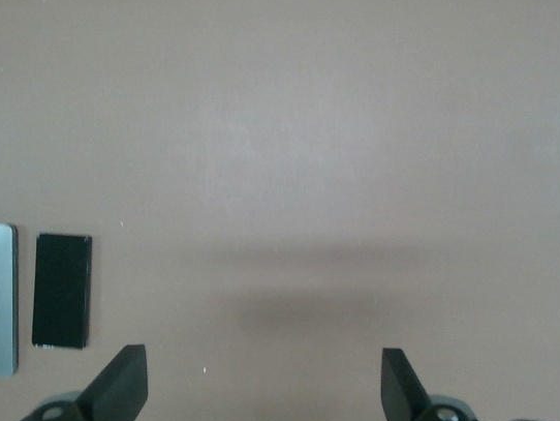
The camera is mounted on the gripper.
- I'm trying to tell which is farther from the camera, point (x=156, y=7) or point (x=401, y=383).
= point (x=156, y=7)
- What is the distance between the camera and the phone @ (x=63, y=291)? Use meters. Round it.
= 0.55
- Report the depth value at point (x=37, y=70). Use meters. Round it.
= 0.55
- Point (x=359, y=166) is how far from the camera? Use meters. Round it.
= 0.54
- Distance of point (x=234, y=91) from the lens? Use meters. Round it.
= 0.54
- Camera-to-point (x=117, y=92) range? Use meters. Round it.
= 0.54
